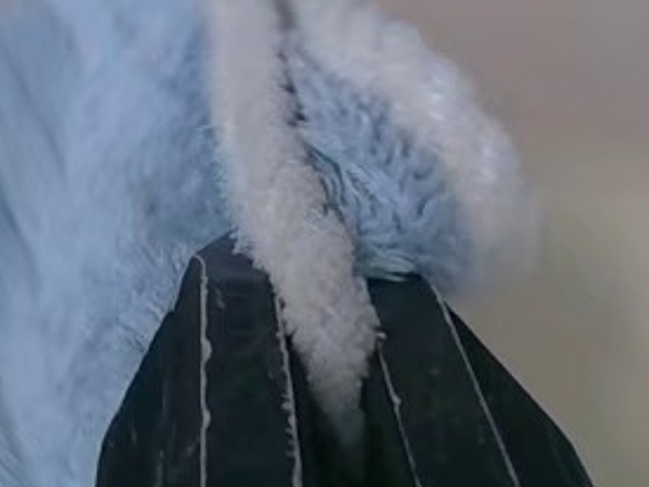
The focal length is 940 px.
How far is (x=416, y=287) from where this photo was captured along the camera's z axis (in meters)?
0.08

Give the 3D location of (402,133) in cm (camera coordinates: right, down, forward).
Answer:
(0.7, -1.0, 8.8)

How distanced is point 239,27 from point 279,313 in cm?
3.5

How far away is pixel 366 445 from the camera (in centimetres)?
7.0

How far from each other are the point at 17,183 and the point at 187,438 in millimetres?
56

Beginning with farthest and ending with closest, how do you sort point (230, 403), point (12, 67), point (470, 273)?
point (12, 67)
point (470, 273)
point (230, 403)

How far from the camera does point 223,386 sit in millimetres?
68

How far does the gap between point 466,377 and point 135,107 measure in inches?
1.99

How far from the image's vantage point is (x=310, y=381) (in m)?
0.07

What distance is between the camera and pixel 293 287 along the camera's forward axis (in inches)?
3.00

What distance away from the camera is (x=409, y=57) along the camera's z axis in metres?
0.09

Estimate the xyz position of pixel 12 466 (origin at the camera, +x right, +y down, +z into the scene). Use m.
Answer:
(-0.031, 0.022, 0.093)

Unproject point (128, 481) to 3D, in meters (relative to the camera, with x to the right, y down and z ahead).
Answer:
(-0.014, 0.016, 0.065)

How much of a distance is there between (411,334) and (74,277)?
0.136 feet

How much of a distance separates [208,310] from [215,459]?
14 mm

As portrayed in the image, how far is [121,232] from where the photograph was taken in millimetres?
97

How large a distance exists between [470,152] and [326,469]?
34 mm

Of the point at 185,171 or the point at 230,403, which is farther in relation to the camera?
the point at 185,171

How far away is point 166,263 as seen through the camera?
0.305 feet

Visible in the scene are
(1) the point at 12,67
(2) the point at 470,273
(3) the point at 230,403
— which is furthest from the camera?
(1) the point at 12,67

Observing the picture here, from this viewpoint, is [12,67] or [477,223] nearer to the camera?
[477,223]

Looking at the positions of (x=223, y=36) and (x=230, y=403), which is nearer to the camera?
(x=230, y=403)

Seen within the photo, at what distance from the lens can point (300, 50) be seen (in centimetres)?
9.4
